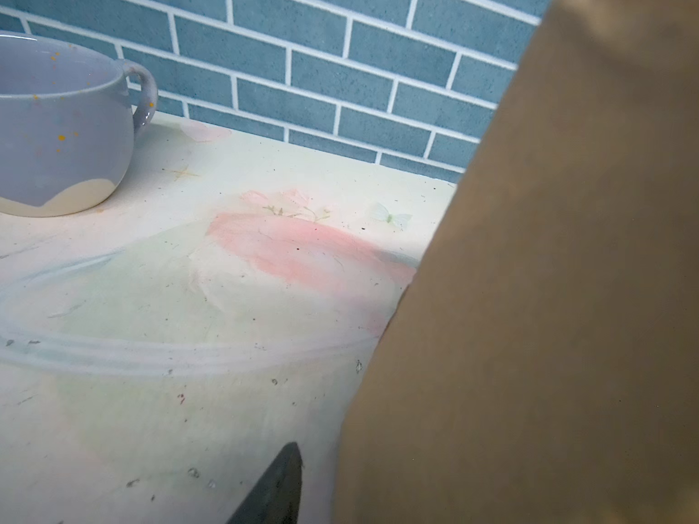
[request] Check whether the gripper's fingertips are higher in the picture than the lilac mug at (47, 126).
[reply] No.
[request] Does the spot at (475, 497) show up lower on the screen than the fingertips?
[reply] Yes.
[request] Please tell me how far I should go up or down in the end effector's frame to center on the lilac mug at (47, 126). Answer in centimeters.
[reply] Move the gripper 7.8 centimeters up.
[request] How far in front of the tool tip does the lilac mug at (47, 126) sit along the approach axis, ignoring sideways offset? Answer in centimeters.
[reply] Something like 12.2 centimeters.
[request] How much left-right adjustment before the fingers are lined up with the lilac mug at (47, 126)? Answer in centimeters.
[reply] Roughly 18.3 centimeters to the left.
